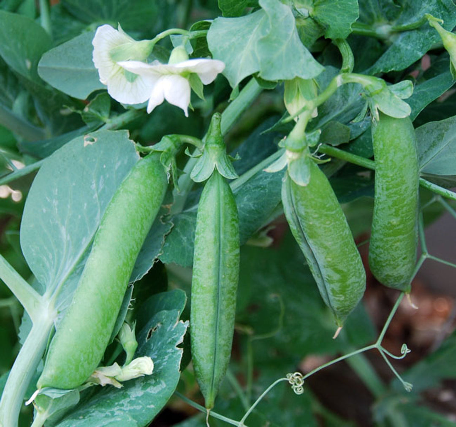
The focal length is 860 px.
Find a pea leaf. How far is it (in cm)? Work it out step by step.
Location: (72, 203)
Opposite edges: (35, 277), (109, 131)
Span in the image = √((109 − 35)² + (277 − 131)²) = 164 px
Actual span ≈ 5.5 cm
Depth = focal length × actual span ÷ span in the image = 860 × 5.5 ÷ 164 = 28.8 cm
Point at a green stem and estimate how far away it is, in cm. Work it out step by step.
Location: (224, 127)
Opposite edges: (171, 212), (255, 80)
Span in the image = √((255 − 171)² + (212 − 80)²) = 156 px
Actual span ≈ 5.4 cm
Depth = focal length × actual span ÷ span in the image = 860 × 5.4 ÷ 156 = 29.8 cm
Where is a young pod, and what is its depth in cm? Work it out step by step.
Location: (214, 284)
Opposite edges: (208, 408), (215, 169)
Span in the image = √((215 − 208)² + (408 − 169)²) = 239 px
Actual span ≈ 7.3 cm
Depth = focal length × actual span ÷ span in the image = 860 × 7.3 ÷ 239 = 26.3 cm
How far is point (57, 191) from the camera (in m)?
0.28
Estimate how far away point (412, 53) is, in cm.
28.3
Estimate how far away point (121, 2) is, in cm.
37.8
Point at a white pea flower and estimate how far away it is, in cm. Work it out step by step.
Location: (174, 77)
Opposite edges: (118, 64), (222, 70)
Span in the image = √((222 − 118)² + (70 − 64)²) = 104 px
Actual span ≈ 3.0 cm
Depth = focal length × actual span ÷ span in the image = 860 × 3.0 ÷ 104 = 24.8 cm
